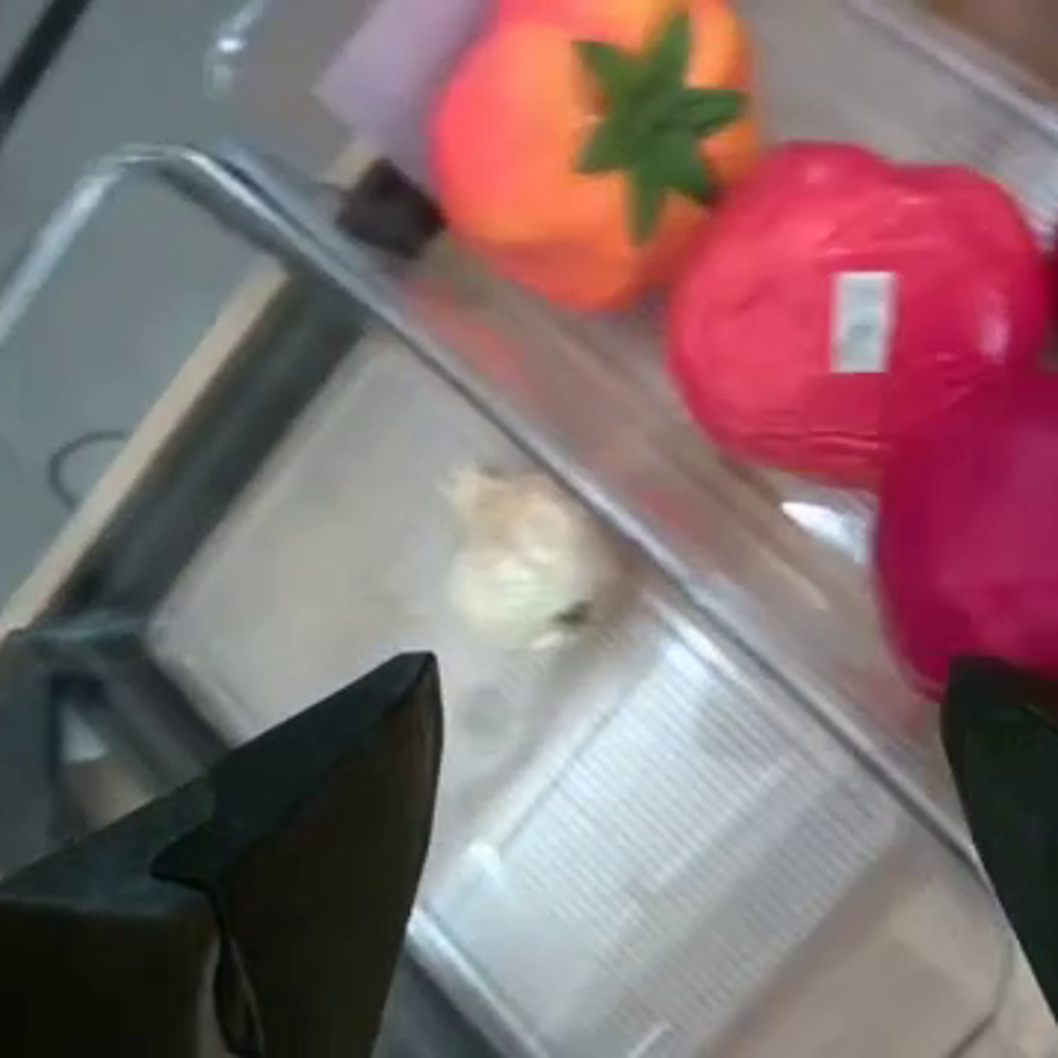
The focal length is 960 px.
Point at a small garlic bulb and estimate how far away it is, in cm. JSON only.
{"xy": [530, 568], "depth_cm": 23.4}
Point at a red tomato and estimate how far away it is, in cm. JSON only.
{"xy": [861, 288], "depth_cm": 18.8}
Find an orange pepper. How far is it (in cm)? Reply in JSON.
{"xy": [589, 128], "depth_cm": 20.4}
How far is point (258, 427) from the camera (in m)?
0.297
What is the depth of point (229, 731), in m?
0.299
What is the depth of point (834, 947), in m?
0.245
